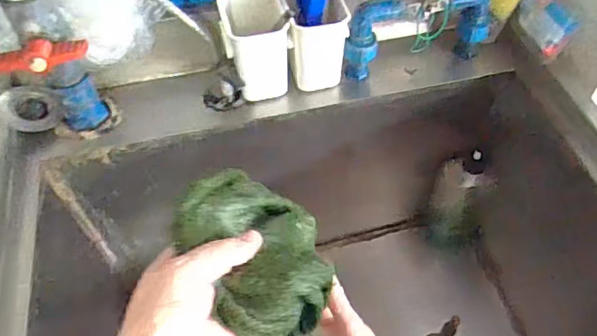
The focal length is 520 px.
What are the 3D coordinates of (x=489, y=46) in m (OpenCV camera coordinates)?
(0.286, -0.181, 0.733)

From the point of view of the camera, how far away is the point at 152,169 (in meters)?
0.732

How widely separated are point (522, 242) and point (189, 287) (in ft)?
2.142

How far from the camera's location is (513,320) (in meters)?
0.892

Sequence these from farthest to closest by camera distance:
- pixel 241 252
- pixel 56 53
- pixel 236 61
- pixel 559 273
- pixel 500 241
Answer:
pixel 500 241
pixel 559 273
pixel 236 61
pixel 56 53
pixel 241 252

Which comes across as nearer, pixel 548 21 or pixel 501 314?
pixel 548 21

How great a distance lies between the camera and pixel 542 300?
2.614ft

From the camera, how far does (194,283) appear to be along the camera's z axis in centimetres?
32.5

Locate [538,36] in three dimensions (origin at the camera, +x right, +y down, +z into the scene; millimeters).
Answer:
(331, -181, 668)

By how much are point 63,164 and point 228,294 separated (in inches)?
15.51

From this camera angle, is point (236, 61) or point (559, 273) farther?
point (559, 273)

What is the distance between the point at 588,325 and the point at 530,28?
424 millimetres

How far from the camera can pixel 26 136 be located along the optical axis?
0.648 meters

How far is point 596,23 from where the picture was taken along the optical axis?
609 mm

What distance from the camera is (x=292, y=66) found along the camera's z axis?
0.645 metres

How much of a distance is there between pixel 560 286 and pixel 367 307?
369 mm

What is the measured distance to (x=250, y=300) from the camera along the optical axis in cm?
34.5

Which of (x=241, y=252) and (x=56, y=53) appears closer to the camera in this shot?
(x=241, y=252)

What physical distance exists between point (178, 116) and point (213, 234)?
346 millimetres

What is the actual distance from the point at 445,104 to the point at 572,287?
32.8cm

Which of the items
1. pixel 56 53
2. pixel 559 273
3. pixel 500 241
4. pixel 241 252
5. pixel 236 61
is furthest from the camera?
pixel 500 241

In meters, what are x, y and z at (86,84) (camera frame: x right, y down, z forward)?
(-0.239, -0.098, 0.623)

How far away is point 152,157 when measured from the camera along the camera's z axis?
28.57 inches
